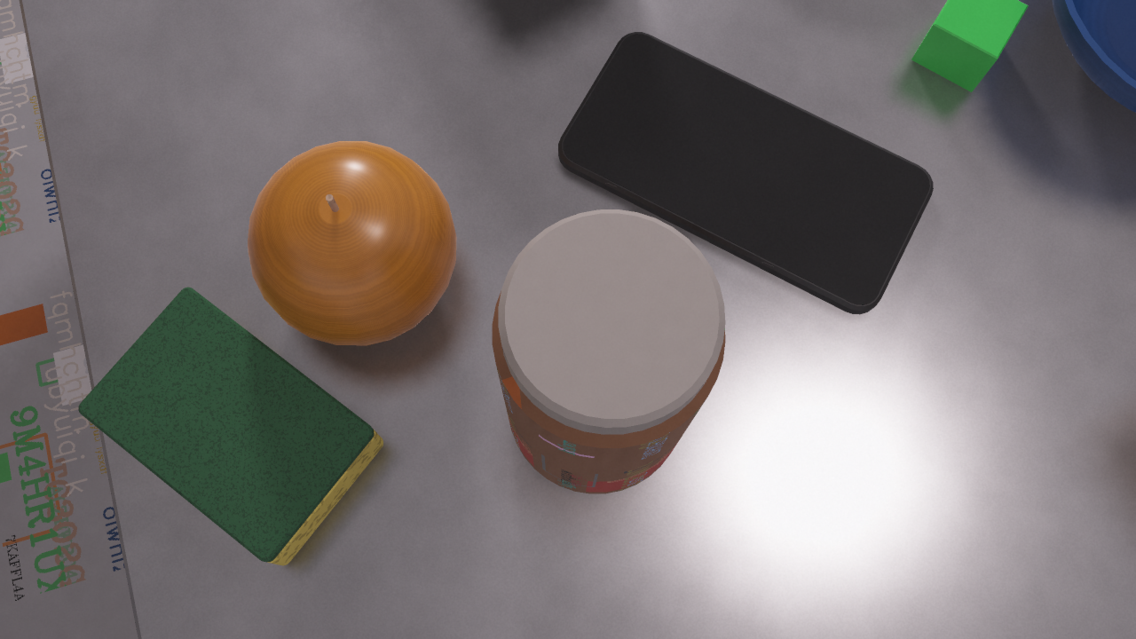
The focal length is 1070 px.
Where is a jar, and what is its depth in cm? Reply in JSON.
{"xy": [606, 347], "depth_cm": 29.5}
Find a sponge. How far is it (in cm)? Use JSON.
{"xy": [232, 427], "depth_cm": 39.5}
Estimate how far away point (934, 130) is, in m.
0.46
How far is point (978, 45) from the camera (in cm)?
44.1
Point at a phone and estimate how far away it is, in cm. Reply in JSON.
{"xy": [747, 171], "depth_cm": 44.8}
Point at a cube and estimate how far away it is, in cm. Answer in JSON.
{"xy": [968, 38], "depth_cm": 44.2}
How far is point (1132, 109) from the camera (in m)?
0.44
